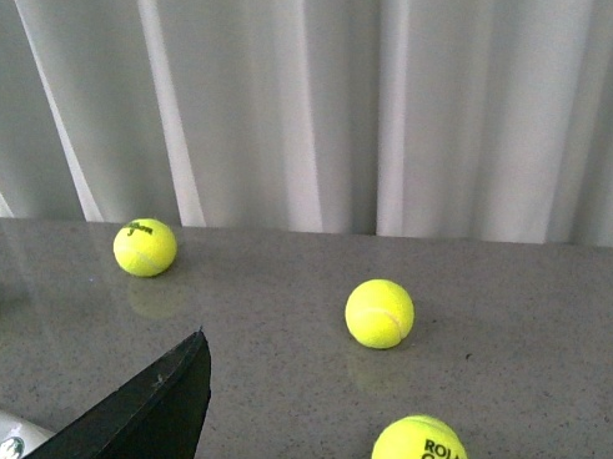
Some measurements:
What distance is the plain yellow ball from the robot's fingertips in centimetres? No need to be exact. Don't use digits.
Thirty-seven centimetres.

